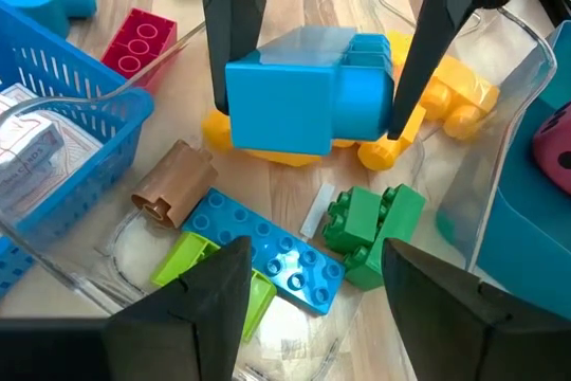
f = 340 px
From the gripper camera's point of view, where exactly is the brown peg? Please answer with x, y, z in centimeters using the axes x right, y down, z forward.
-6.0, -0.4, 18.3
